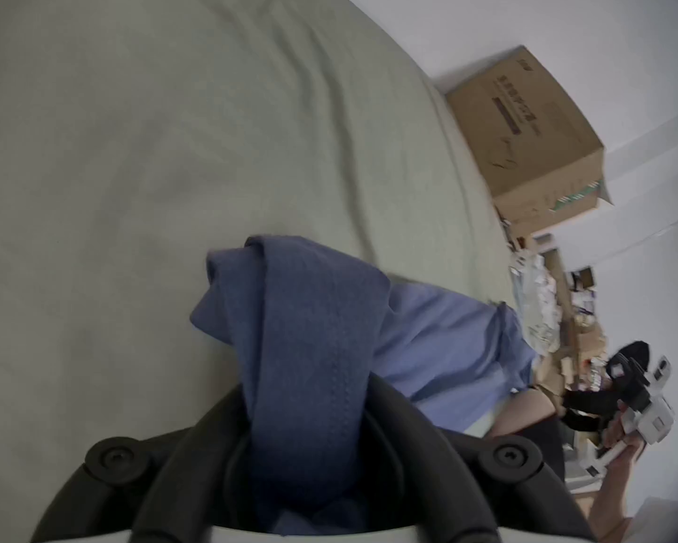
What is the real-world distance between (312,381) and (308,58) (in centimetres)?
36.6

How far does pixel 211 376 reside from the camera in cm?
12.6

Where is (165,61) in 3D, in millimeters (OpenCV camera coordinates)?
(-134, -164, 135)

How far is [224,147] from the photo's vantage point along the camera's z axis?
161mm

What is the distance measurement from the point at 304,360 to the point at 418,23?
1188 millimetres

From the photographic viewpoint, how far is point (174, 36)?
0.14 meters

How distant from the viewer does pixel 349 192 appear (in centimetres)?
24.0

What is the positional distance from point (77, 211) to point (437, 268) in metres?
0.35

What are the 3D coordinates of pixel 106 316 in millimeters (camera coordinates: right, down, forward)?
(-110, 25, 95)

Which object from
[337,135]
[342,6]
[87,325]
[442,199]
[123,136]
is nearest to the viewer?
[87,325]

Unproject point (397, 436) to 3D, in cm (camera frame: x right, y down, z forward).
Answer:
(1.5, 4.2, 5.9)

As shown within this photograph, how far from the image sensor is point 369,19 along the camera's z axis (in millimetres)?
667

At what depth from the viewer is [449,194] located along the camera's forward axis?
1.462 ft

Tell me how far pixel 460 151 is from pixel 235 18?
2.266 ft

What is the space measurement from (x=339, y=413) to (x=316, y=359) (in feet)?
0.06

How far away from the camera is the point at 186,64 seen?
0.15 metres

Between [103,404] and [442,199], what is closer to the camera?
[103,404]

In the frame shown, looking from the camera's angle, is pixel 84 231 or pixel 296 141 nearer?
pixel 84 231

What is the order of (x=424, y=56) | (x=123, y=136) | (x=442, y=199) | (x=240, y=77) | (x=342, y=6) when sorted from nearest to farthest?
1. (x=123, y=136)
2. (x=240, y=77)
3. (x=442, y=199)
4. (x=342, y=6)
5. (x=424, y=56)

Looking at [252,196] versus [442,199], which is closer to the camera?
[252,196]

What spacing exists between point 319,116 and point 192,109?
0.14 meters

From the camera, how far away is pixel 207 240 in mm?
141

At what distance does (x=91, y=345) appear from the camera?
0.285ft
